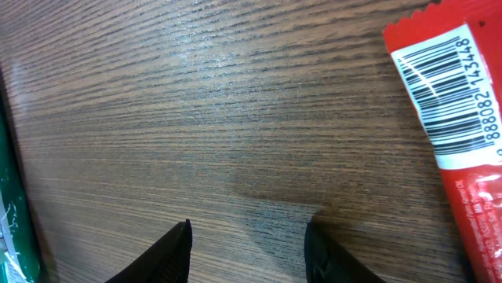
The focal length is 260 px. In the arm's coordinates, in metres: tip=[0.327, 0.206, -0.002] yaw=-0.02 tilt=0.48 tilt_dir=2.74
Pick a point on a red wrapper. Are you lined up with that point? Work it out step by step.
Red wrapper: pixel (463, 158)
Where the gripper would land: (260, 219)
Offset right in the picture: about 0.058 m
Offset up in the picture: about 0.039 m
Picture right, in the arm's axes = (cos(yaw), sin(yaw)) = (cos(-0.02), sin(-0.02)) = (1.000, -0.020)
Picture up, in the arm's axes = (-sin(yaw), cos(yaw)) = (0.020, 1.000)
Move = offset right * picture right + offset up * picture up = 0.058 * (1.000, -0.020) + 0.039 * (0.020, 1.000) = (0.059, 0.038) m
Target = tip + move = (0.327, 0.206) + (0.059, 0.038) = (0.386, 0.244) m
Length of the move = sqrt(0.059^2 + 0.038^2) = 0.070 m
Lined up (within 0.02 m)? 0.070 >= 0.02, so no
